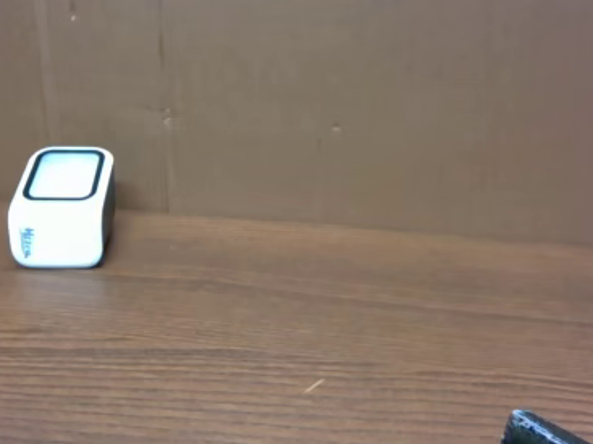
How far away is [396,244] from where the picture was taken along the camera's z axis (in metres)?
0.60

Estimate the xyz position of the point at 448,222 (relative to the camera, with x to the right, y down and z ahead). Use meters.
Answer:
(0.177, 0.001, 0.640)

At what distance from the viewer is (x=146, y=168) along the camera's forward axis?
24.90 inches

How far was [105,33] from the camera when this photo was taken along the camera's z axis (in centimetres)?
57.3

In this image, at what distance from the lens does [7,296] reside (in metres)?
0.45

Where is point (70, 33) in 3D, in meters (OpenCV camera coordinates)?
(-0.255, -0.213, 0.575)

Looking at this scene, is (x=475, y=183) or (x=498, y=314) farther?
(x=475, y=183)

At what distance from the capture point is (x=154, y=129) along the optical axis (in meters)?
0.61

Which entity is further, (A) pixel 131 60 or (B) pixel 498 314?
(A) pixel 131 60

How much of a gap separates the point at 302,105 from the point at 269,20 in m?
0.10

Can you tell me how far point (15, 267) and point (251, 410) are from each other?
302 millimetres

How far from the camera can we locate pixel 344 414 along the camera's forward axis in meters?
0.35

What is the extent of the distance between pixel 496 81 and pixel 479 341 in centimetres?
28.4

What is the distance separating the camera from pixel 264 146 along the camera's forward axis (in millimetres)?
615

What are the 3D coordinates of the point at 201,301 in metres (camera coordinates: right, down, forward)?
(-0.087, 0.072, 0.466)

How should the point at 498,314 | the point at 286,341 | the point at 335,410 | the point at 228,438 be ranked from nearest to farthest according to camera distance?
the point at 228,438 < the point at 335,410 < the point at 286,341 < the point at 498,314

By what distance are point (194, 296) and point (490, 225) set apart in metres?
0.36

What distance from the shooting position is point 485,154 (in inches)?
23.91

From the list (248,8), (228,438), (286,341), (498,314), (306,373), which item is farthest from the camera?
(248,8)

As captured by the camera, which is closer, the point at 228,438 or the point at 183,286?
the point at 228,438

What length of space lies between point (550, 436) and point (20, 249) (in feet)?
1.67

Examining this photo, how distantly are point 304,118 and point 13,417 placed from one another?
1.374 ft

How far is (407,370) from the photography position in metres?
0.40
